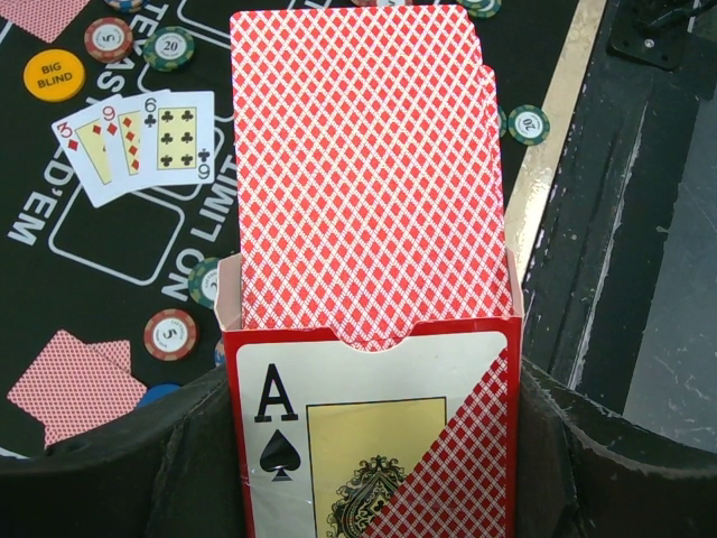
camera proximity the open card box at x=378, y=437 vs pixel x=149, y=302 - The open card box at x=378, y=437.
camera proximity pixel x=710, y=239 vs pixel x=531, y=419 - Pixel x=531, y=419.
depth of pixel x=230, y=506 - 10.9 cm.
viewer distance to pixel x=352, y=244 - 11.1 cm.
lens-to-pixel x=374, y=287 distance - 10.9 cm.
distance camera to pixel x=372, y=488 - 10.8 cm.
